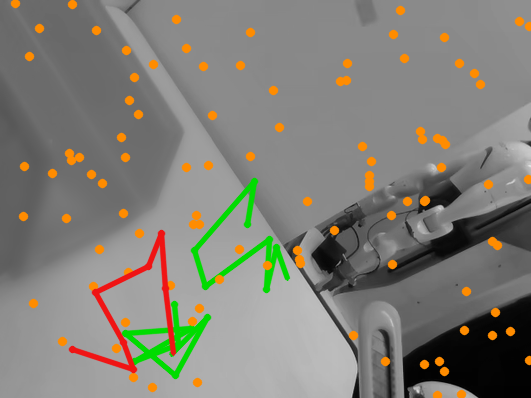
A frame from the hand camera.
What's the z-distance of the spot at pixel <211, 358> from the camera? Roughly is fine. 0.5 m
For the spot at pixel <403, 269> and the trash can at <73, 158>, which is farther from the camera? the spot at pixel <403, 269>
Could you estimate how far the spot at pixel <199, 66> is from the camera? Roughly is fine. 0.7 m
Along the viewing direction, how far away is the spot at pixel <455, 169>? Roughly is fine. 2.1 m
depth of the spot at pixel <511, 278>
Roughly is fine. 1.9 m
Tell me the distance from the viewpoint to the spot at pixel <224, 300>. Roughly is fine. 0.5 m
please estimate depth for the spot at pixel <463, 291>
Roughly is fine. 1.9 m
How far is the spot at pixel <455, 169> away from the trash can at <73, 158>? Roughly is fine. 1.9 m
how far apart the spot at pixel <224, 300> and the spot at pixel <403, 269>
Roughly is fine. 1.6 m
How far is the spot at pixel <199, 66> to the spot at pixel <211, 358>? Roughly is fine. 0.4 m
